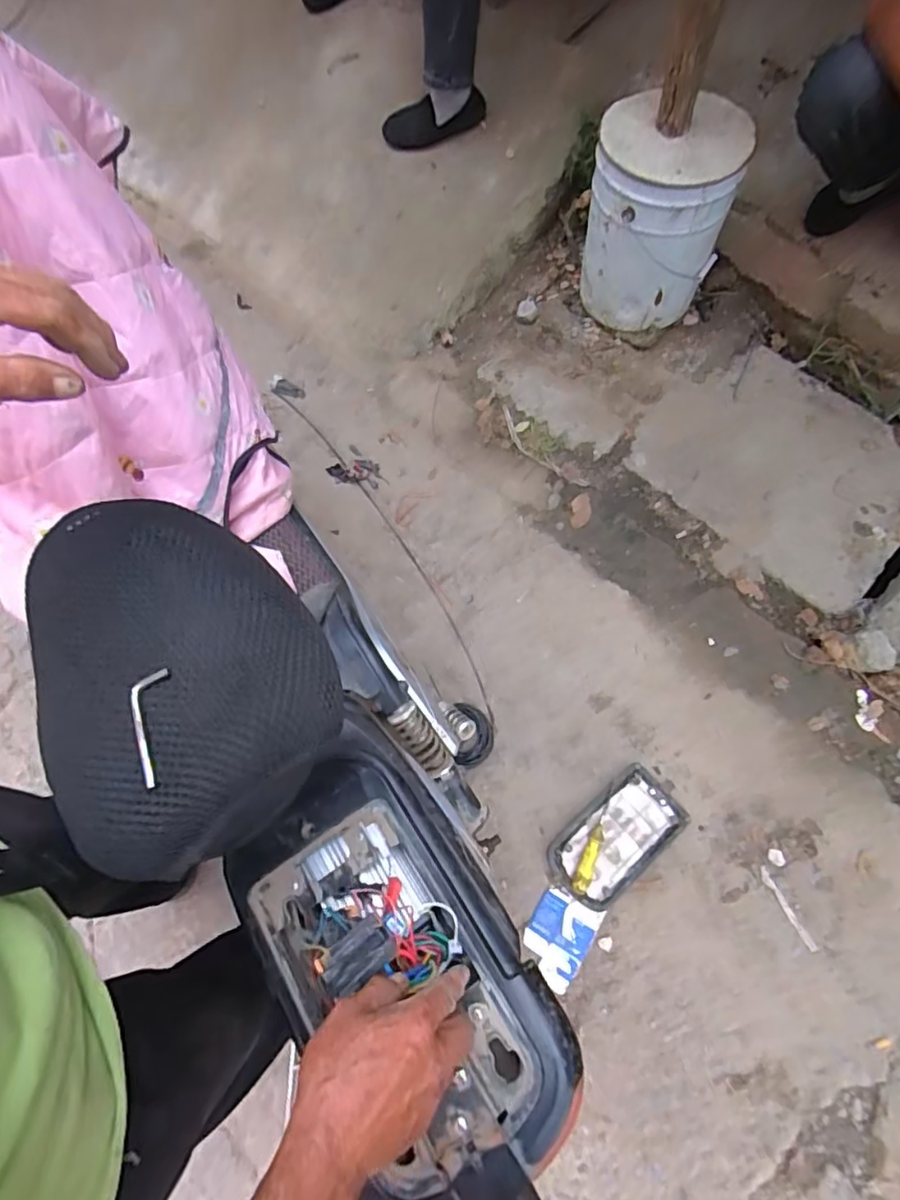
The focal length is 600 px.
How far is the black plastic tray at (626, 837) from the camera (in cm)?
111.5
